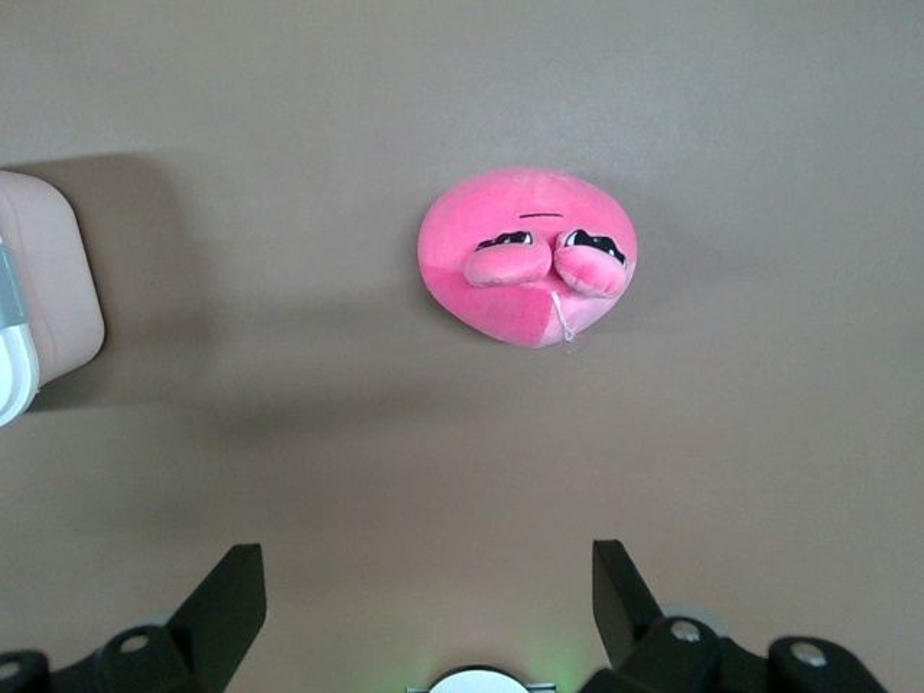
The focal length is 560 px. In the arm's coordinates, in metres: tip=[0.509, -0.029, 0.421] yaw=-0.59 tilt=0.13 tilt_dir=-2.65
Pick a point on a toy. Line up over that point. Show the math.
Toy: at (527, 253)
Spot straight below the gripper: (472, 329)
Offset right in the image ≈ 0.041 m
Offset up in the image ≈ 0.072 m
Image right, in the arm's axes = (cos(yaw), sin(yaw)) = (cos(-0.59), sin(-0.59)) = (0.831, -0.556)
Image up, in the arm's axes = (-sin(yaw), cos(yaw)) = (0.556, 0.831)
Move = offset right · image right + offset up · image up = 0.041 · (0.831, -0.556) + 0.072 · (0.556, 0.831) = (0.074, 0.037) m
Goal = tip + move = (0.509, -0.029) + (0.074, 0.037) = (0.583, 0.008) m
Distance to move = √(0.074² + 0.037²) = 0.083 m
Already lined up (within 0.02 m)? 0.083 ≥ 0.02, so no
